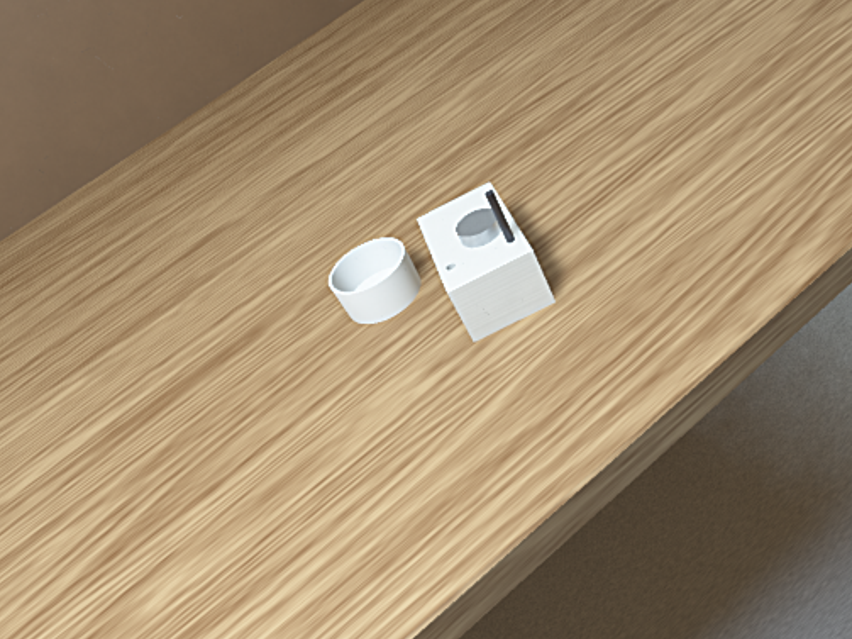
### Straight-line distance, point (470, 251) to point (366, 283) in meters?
0.141

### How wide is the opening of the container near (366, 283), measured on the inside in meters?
0.064

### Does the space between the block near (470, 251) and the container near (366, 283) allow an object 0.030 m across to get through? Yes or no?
No.

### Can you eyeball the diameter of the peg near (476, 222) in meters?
0.032

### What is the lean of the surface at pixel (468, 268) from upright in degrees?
90

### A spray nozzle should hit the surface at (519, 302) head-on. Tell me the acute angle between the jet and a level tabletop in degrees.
0

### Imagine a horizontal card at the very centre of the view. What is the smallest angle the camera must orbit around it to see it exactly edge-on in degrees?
35

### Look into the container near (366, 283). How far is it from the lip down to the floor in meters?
0.030

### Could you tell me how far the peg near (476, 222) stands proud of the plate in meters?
0.010

